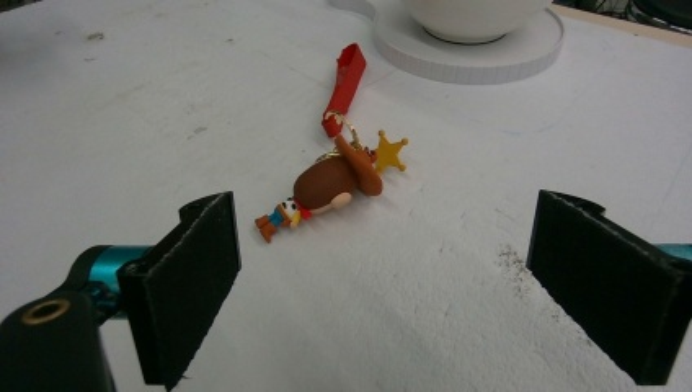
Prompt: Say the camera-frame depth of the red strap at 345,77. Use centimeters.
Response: approximately 25.9 cm

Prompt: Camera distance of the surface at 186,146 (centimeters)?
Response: approximately 24.5 cm

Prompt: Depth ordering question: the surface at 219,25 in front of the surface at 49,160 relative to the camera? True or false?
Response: false

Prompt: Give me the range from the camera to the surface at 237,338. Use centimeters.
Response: approximately 15.5 cm

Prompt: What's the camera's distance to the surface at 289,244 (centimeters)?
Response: approximately 18.7 cm

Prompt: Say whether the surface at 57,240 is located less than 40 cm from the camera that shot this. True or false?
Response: true

